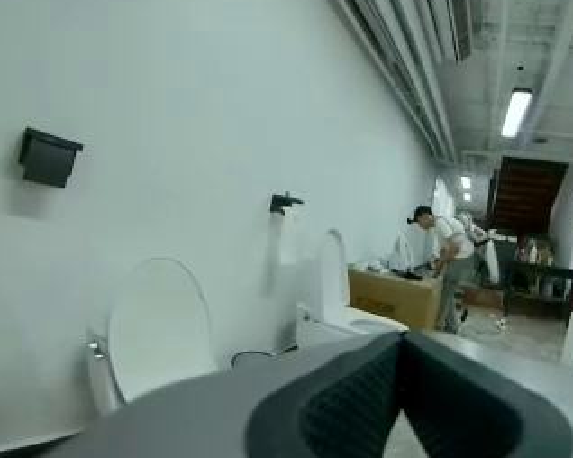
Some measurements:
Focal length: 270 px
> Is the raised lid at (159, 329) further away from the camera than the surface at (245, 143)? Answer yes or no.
no
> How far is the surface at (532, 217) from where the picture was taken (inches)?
Looking through the camera, the surface at (532, 217) is about 126.2 inches away.
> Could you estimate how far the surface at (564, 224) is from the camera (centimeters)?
The camera sees the surface at (564, 224) at a depth of 273.6 centimeters.
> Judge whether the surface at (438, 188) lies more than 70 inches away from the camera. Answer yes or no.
yes
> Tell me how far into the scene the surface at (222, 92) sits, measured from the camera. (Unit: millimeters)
From the lens, the surface at (222, 92) is about 1180 millimeters away.
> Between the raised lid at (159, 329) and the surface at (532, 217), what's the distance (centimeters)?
The surface at (532, 217) lies at a distance from the raised lid at (159, 329) of about 493.3 centimeters.
